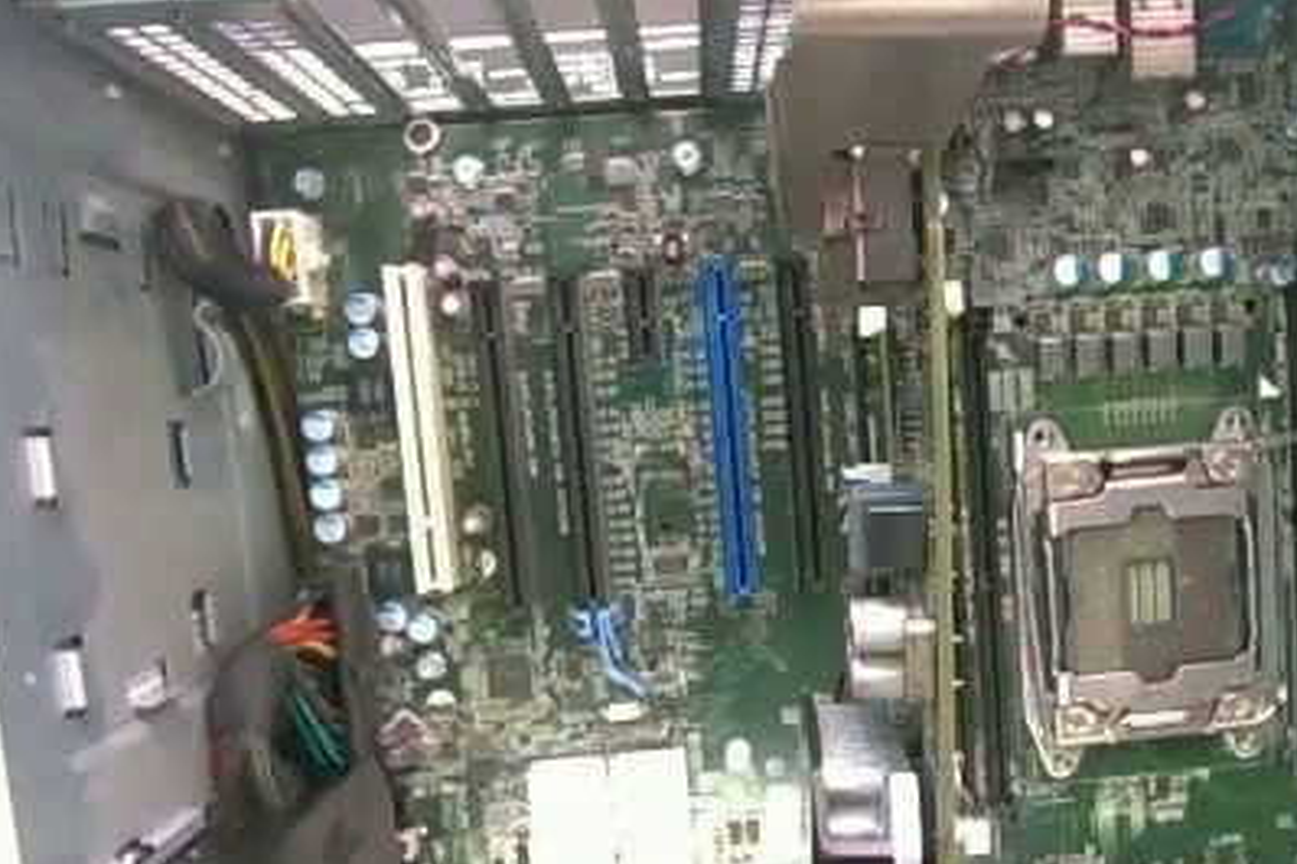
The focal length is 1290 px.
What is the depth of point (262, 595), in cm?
32.7
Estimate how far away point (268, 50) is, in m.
0.267
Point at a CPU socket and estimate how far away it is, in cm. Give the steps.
Position in the image: (1138, 542)
Edge pixels: (1139, 447), (1157, 737)
Size in pixels = sqrt((1157 - 1139)**2 + (737 - 447)**2) = 291 px
True size ~ 8.4 cm
Distance from the camera = focal length * true size / size in pixels = 1290 * 8.4 / 291 = 37.2 cm
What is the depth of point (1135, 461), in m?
0.362
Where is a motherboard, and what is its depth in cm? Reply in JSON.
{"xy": [604, 418], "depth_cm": 35.2}
